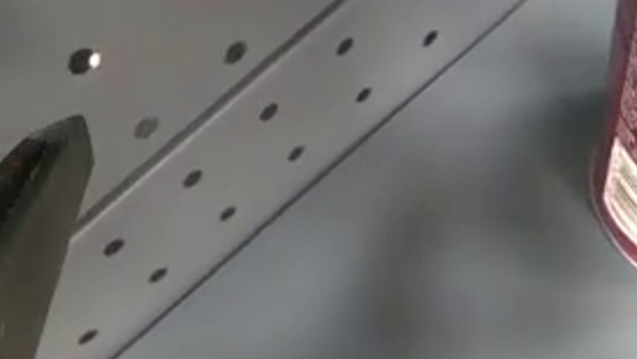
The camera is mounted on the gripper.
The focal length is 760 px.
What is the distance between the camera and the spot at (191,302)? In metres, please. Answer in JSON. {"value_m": 0.211}
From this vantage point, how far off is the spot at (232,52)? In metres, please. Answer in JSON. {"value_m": 0.180}
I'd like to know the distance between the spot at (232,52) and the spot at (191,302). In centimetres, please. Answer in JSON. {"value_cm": 7.3}
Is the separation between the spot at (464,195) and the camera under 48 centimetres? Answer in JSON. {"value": true}
